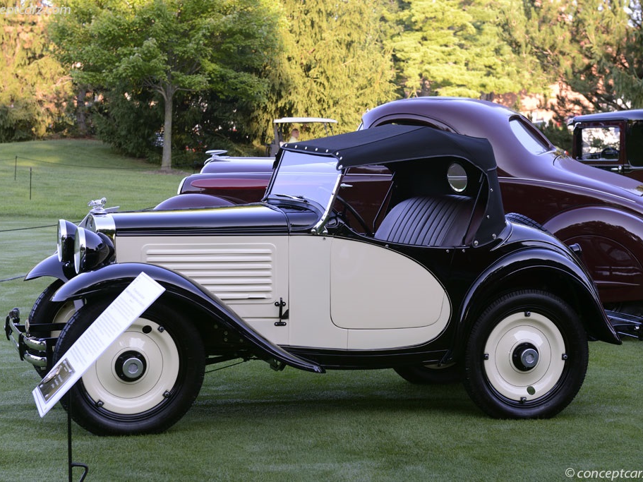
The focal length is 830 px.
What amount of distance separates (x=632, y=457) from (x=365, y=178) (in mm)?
4230

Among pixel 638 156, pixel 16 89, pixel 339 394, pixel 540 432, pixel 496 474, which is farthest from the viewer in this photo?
pixel 16 89

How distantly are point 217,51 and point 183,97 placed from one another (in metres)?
3.57

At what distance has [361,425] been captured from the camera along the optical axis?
4.79 meters

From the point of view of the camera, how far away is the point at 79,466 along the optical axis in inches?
142

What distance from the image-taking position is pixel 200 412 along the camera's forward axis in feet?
16.4

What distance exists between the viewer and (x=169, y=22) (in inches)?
1453

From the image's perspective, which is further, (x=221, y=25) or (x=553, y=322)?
(x=221, y=25)

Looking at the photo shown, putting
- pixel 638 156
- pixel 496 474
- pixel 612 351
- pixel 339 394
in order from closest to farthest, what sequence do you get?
pixel 496 474
pixel 339 394
pixel 612 351
pixel 638 156

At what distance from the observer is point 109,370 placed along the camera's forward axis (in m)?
4.43

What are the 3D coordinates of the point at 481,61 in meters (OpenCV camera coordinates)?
(10.87, -12.21, 56.60)

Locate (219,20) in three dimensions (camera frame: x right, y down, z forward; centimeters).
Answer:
(-452, -983, 3692)

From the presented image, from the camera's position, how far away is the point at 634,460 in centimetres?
413

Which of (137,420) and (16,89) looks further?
(16,89)

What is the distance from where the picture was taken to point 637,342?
292 inches

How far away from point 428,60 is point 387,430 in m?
53.7

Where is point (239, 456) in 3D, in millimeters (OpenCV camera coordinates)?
(-410, 1078, 4155)

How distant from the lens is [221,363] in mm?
6696

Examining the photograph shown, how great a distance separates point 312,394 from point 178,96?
37.7 metres

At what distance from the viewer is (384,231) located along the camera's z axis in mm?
5631

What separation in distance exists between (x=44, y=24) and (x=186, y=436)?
53.2 m

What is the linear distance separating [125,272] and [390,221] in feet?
6.50

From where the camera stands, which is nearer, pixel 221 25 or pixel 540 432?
pixel 540 432
